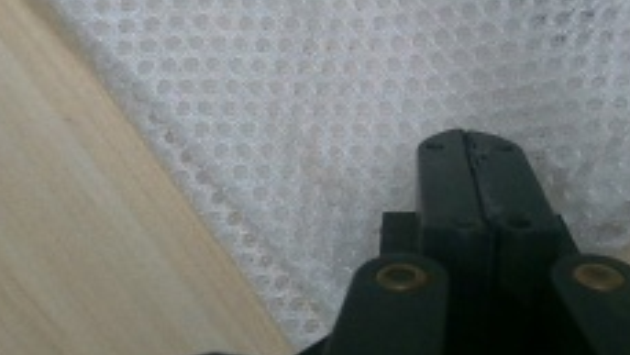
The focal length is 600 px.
How far from the camera would you say the spot at pixel [160, 328] is, in cm? Roughly is fine. Don't use digits. -> twelve centimetres
Distance from camera: which is greater, the spot at pixel [59, 284] or the spot at pixel [628, 116]? -> the spot at pixel [59, 284]
Given the spot at pixel [603, 260] and the spot at pixel [149, 108], return the one farther from the camera. -> the spot at pixel [149, 108]
depth from camera for the spot at pixel [232, 103]
Measure in cm. Roughly is fine. Don't use digits. -> ten centimetres
What depth does the camera see the spot at pixel [259, 342] at, in cm? Roughly is fine. Don't use digits. -> twelve centimetres
